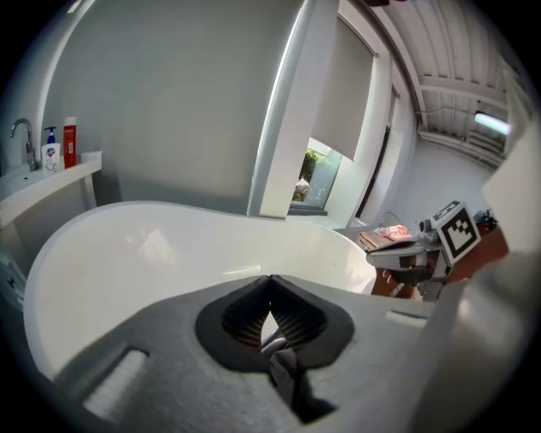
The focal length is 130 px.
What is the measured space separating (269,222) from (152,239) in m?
0.569

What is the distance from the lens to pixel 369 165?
1.011 metres

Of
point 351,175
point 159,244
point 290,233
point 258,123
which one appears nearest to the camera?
point 159,244

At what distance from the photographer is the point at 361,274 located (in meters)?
0.610

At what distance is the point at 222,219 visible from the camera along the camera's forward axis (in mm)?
593

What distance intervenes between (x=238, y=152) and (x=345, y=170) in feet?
3.776

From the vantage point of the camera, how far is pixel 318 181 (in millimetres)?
1335

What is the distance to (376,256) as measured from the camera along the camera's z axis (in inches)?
6.97

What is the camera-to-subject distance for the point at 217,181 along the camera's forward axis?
70.0 centimetres

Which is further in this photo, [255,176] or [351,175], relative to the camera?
[351,175]

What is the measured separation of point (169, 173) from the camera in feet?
1.814

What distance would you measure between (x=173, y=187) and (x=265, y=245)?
62.2 cm

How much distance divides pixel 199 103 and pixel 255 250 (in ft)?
2.789

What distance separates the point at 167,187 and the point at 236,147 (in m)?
0.443

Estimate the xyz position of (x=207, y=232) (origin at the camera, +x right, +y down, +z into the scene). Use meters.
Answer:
(-0.297, 0.076, 0.570)

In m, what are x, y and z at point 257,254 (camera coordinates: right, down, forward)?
(-0.078, 0.234, 0.774)

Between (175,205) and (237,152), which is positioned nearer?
(175,205)

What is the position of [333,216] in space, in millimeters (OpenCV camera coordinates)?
(726, -2, 1397)

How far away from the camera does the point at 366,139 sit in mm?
984

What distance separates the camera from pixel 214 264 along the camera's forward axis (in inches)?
25.53

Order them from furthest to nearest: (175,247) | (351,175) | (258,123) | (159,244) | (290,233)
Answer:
(351,175)
(290,233)
(258,123)
(175,247)
(159,244)

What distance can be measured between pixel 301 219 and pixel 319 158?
65.1 cm

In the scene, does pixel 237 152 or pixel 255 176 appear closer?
pixel 237 152
